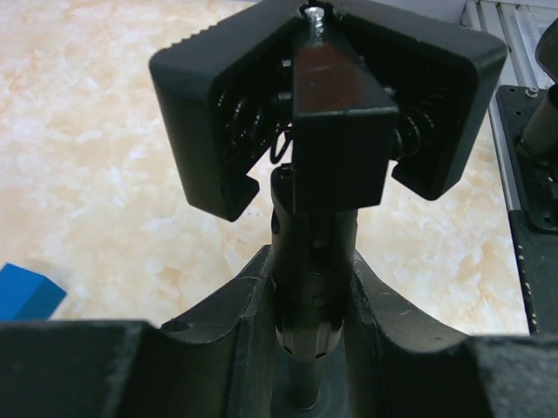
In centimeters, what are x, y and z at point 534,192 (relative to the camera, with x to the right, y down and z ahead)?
(23.6, -1.6, 32.7)

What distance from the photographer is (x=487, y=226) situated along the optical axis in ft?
1.049

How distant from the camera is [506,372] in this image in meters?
0.029

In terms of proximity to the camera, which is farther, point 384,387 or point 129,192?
point 129,192

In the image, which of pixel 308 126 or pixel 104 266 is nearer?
pixel 308 126

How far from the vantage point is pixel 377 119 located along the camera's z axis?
2.23 inches

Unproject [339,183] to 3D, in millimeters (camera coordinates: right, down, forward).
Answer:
(11, -4, 65)

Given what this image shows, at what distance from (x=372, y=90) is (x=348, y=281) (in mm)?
59

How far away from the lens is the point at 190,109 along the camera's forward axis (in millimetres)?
65

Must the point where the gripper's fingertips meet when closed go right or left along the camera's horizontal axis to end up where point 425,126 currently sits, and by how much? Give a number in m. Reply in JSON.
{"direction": "right", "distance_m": 0.018}

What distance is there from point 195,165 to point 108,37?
510 mm

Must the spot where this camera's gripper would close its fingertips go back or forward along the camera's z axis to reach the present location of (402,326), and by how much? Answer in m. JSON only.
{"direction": "back", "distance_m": 0.076}

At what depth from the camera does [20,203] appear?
13.60 inches

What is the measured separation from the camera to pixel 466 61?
6.4cm

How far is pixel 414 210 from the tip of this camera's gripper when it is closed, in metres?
0.215

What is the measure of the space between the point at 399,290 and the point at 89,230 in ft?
0.854

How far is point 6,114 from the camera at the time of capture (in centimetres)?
41.2

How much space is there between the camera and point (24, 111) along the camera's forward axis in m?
0.414

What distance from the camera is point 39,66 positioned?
45.9 cm

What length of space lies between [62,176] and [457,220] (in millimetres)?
363

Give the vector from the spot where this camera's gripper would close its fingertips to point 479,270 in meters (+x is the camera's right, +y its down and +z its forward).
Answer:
(0.153, 0.031, 0.148)

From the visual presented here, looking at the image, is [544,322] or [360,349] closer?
[360,349]

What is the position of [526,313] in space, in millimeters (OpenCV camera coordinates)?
(192, 81, 276)

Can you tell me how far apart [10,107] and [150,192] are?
0.203 meters

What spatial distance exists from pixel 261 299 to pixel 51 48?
1.717 ft

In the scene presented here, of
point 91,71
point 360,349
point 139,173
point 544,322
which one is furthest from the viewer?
point 91,71

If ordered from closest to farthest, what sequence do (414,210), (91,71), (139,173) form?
(414,210) < (139,173) < (91,71)
